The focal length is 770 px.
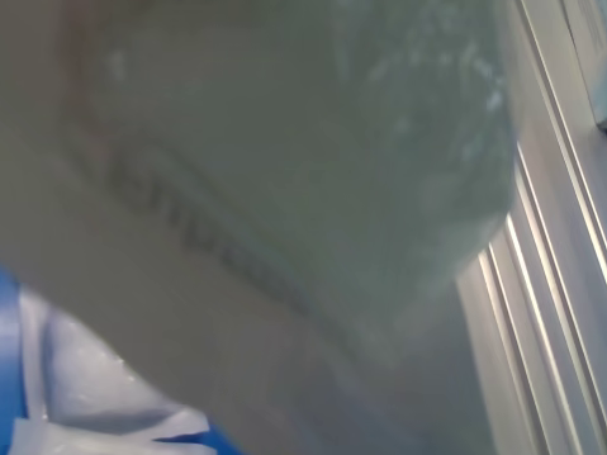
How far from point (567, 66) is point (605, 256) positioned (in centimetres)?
13.2

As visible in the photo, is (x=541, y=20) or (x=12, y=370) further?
(x=541, y=20)

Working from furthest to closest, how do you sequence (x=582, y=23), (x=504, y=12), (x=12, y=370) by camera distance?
(x=582, y=23), (x=504, y=12), (x=12, y=370)

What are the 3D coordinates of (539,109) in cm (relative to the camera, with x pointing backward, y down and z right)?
(-48.9, -7.4, 14.8)

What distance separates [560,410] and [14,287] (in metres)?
0.279

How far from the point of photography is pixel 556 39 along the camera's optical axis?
0.519m

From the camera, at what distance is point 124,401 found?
0.298m

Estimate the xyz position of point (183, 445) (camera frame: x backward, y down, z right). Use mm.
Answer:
(-308, 86, -48)

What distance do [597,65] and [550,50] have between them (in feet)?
0.101

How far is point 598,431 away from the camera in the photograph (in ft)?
1.362

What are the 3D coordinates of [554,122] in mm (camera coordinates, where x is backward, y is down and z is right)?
(-490, -66, 157)

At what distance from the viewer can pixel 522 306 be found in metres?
0.428

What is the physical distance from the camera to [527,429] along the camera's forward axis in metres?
0.399

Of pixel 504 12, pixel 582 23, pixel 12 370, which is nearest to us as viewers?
pixel 12 370

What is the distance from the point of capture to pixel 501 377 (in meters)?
0.405

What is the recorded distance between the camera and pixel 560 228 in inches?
18.07

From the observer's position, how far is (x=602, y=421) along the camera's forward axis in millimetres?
418

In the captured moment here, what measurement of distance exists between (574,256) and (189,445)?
260 millimetres

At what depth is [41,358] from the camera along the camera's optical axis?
0.310m

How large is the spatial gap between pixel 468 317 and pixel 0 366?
0.231m

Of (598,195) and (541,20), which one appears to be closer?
(598,195)

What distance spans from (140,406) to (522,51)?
1.119 feet
